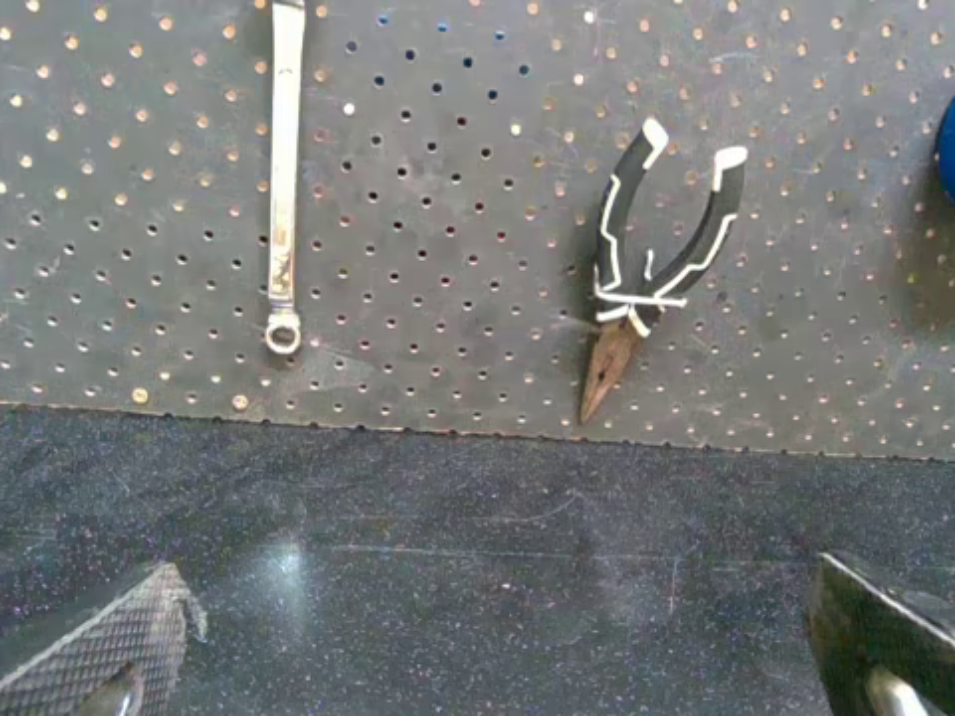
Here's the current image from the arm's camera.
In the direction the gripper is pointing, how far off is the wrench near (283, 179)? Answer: The wrench near (283, 179) is 22.7 cm ahead.
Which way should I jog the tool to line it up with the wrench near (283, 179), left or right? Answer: Left, judging by the image.
